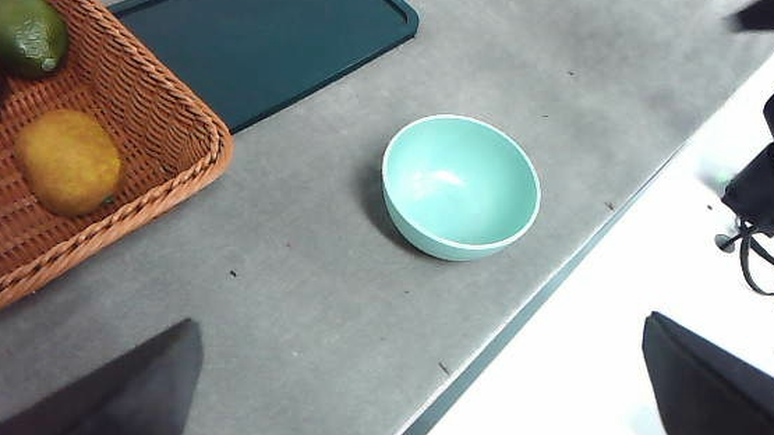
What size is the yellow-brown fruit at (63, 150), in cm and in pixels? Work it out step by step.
Real size ≈ 6.8 cm
Opposite edges: (43, 114), (97, 209)
Size in pixels = √((97 − 43)² + (209 − 114)²) = 109 px
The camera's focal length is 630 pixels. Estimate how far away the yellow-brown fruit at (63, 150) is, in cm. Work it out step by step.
Distance from the camera = focal length × real size ÷ size in pixels = 630 × 6.8 ÷ 109 = 39.3 cm
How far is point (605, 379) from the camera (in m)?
0.452
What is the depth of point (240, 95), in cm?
52.0
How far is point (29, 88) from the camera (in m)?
0.468
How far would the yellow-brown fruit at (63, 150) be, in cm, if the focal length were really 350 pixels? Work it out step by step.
Distance from the camera = focal length × real size ÷ size in pixels = 350 × 6.8 ÷ 109 = 21.8 cm
